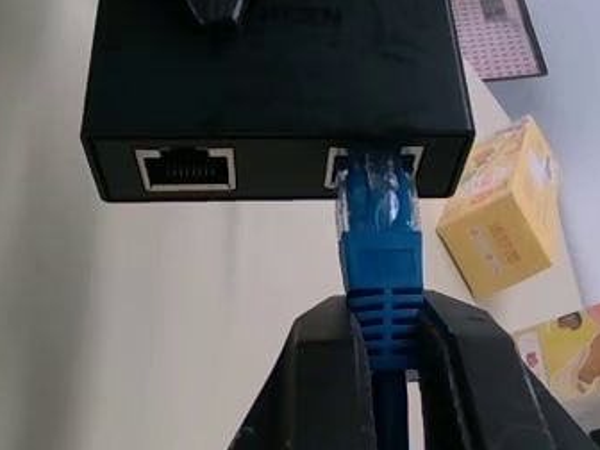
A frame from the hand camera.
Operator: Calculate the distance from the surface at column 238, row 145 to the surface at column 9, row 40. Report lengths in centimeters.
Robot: around 14.6cm
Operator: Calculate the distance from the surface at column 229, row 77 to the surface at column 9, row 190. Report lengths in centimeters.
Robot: around 11.0cm
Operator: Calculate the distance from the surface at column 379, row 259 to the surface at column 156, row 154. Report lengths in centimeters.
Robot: around 4.1cm
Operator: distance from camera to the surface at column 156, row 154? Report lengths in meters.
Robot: around 0.115m
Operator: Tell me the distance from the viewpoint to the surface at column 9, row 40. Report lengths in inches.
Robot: around 8.9in
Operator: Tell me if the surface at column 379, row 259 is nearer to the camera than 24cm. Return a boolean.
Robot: true
